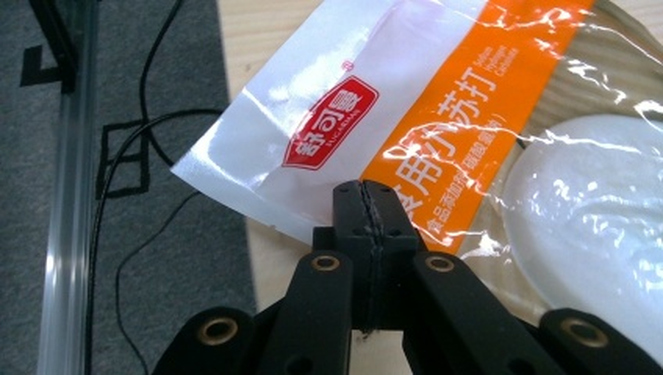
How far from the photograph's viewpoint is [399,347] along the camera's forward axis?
12.1 cm

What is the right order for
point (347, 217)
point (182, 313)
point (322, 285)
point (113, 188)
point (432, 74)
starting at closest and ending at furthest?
point (322, 285)
point (347, 217)
point (432, 74)
point (182, 313)
point (113, 188)

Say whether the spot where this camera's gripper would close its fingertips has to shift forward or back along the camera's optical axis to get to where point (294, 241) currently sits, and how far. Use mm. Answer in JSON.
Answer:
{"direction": "forward", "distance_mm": 21}

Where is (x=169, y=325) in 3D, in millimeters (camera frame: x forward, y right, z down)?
(776, -373, 318)

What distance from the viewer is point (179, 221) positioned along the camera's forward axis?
2.785ft

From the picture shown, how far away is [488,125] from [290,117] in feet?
0.28

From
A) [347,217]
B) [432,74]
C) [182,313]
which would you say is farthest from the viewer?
[182,313]

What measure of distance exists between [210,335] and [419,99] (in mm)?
127

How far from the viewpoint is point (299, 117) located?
0.14 meters

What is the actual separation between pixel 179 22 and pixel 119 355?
3.029 ft

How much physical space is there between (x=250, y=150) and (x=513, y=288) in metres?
0.11

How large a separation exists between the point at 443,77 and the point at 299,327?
0.13 metres

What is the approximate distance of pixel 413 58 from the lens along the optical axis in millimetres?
156

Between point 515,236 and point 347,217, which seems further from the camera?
point 515,236

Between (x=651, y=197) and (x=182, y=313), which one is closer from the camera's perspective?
(x=651, y=197)

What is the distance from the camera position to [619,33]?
0.533ft

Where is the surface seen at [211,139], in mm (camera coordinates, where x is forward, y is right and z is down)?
(131, -46, -19)

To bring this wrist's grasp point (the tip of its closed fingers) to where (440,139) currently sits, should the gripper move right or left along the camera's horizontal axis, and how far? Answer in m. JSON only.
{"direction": "right", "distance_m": 0.036}

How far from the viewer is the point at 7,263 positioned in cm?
76.6

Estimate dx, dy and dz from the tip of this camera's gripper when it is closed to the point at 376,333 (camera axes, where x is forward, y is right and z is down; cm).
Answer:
(0.7, 0.6, 4.4)

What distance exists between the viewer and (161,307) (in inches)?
31.04

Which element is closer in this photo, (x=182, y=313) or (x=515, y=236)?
(x=515, y=236)

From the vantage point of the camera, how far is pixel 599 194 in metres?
0.14

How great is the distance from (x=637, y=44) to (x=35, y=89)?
3.966ft

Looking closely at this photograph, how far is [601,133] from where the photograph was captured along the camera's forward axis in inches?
5.82

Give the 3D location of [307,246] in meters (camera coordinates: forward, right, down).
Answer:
(0.134, -0.010, 0.023)

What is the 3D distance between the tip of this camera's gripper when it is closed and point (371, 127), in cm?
4.6
